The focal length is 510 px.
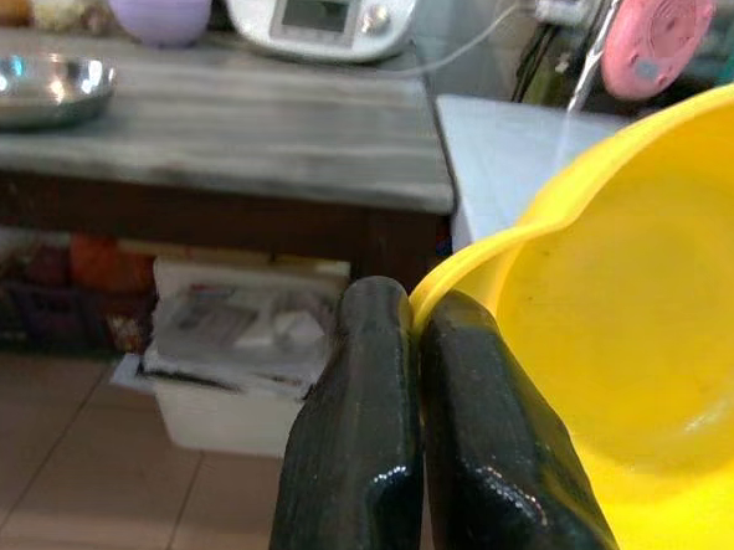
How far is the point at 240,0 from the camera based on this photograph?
2.396ft

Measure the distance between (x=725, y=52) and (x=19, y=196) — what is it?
80.7cm

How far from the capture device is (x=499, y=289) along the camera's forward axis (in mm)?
120

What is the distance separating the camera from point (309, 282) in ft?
3.352

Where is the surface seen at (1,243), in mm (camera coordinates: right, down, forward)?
(-759, -65, 1071)

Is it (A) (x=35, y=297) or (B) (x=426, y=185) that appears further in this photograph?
(A) (x=35, y=297)

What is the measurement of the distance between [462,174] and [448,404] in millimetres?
410

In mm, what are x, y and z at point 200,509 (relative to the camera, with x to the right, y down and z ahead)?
(-294, 416, 903)

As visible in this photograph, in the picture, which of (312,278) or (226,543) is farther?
(312,278)

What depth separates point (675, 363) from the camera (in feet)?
0.471

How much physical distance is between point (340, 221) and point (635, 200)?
0.312 m

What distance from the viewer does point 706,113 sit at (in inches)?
3.59

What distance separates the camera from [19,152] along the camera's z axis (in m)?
0.407

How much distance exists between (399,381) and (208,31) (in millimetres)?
905

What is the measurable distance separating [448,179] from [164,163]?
0.236 metres

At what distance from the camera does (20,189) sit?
1.409 feet

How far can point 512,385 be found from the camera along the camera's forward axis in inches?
2.56

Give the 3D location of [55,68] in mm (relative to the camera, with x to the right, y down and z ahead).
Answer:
(-309, -205, 510)

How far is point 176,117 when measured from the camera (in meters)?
0.499

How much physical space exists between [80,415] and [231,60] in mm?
782

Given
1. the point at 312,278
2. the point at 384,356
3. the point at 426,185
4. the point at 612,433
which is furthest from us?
the point at 312,278

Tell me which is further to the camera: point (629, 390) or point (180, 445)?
point (180, 445)

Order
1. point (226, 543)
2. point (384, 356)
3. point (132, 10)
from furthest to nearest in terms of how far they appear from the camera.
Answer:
point (226, 543)
point (132, 10)
point (384, 356)
